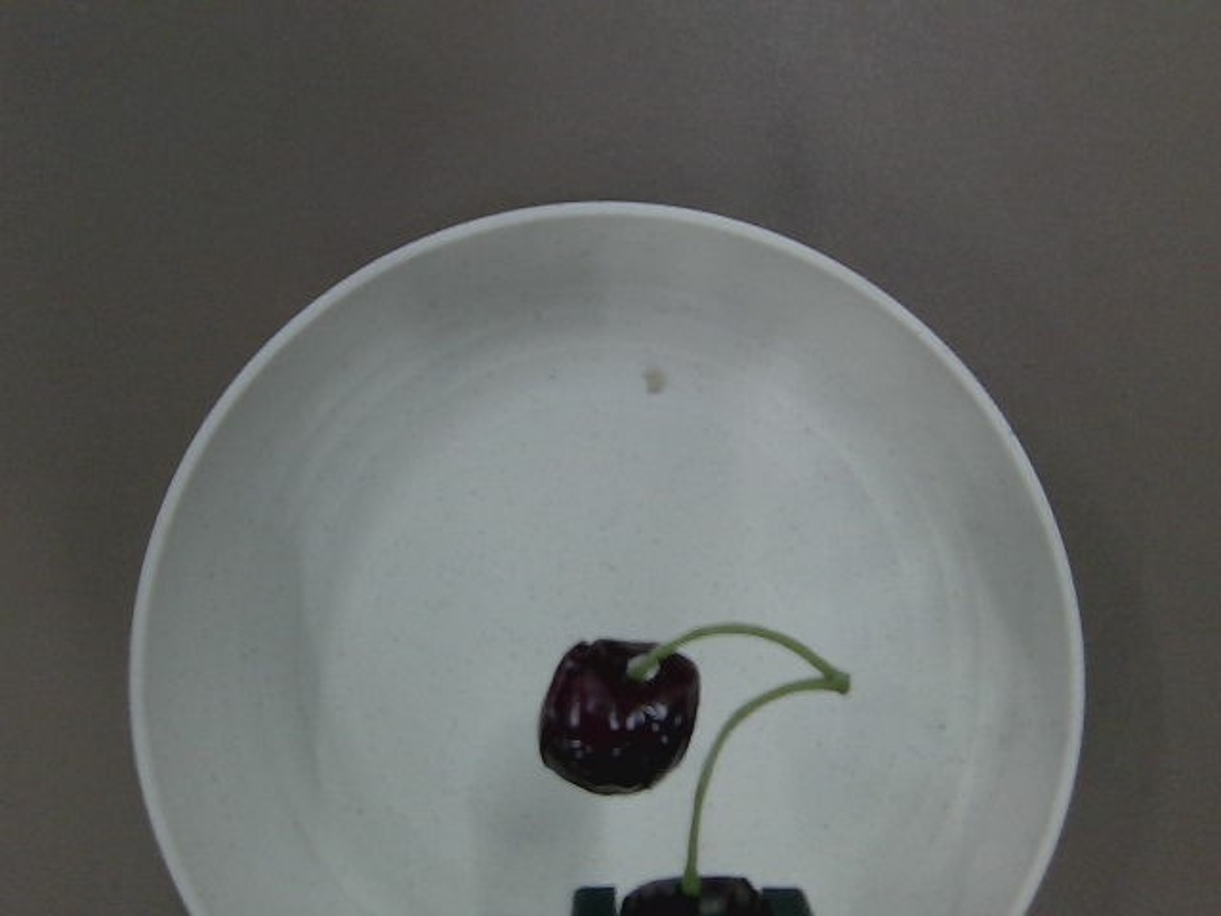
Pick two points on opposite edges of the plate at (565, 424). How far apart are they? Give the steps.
Real size: about 19.3 cm
Edge pixels: (145, 559), (1063, 559)
Size in the image = 1063 - 145 = 918 px
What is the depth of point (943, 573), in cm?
20.3
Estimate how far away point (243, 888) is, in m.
0.19
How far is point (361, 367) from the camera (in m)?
0.20
